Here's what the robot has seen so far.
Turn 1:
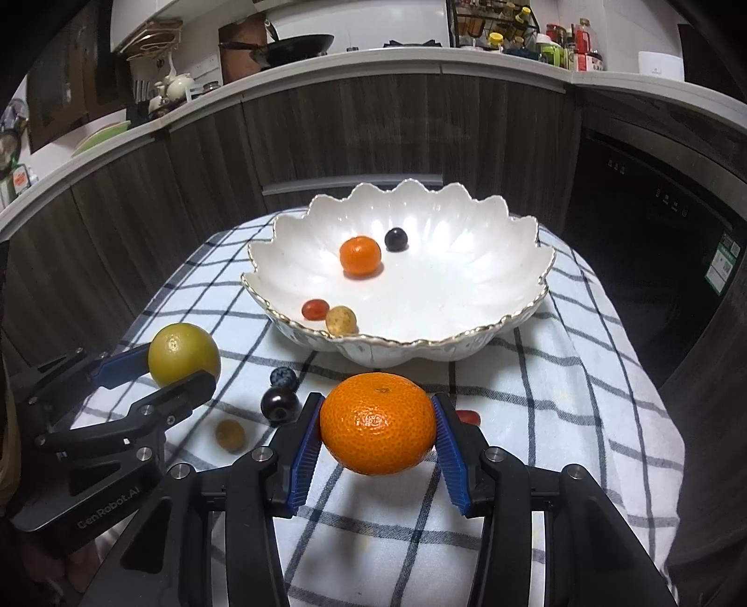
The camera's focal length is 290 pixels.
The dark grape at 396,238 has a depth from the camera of 32cm.
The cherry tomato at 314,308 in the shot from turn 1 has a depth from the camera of 24cm.
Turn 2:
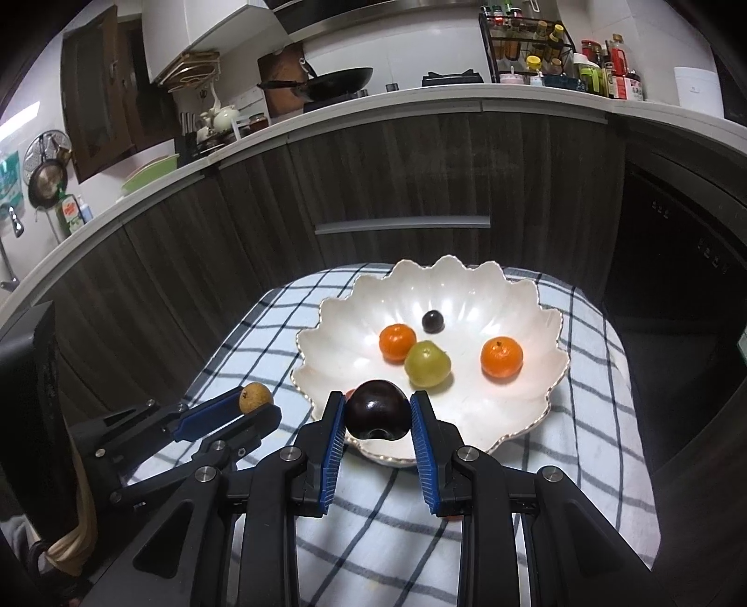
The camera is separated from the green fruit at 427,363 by 28cm.
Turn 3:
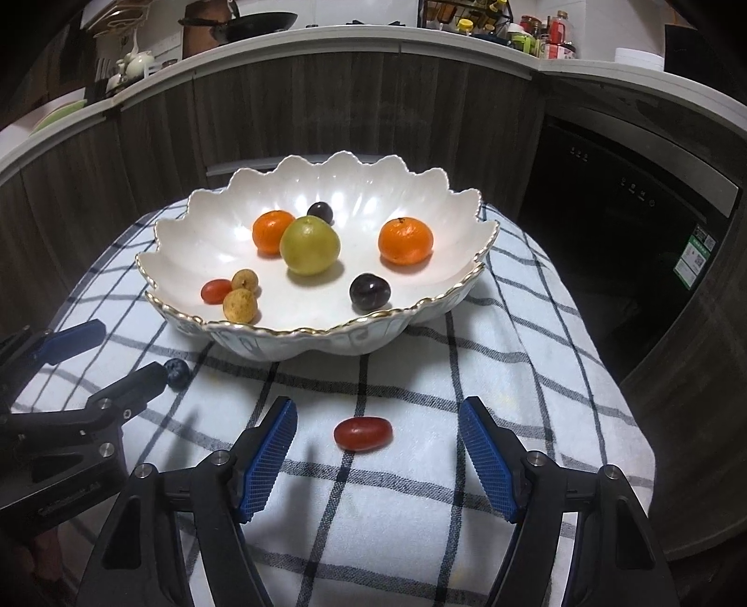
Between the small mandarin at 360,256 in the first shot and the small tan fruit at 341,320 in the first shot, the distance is 9cm.
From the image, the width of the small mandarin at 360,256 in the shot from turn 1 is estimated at 4cm.
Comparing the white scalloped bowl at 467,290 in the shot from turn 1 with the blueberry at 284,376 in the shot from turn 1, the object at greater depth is the white scalloped bowl.
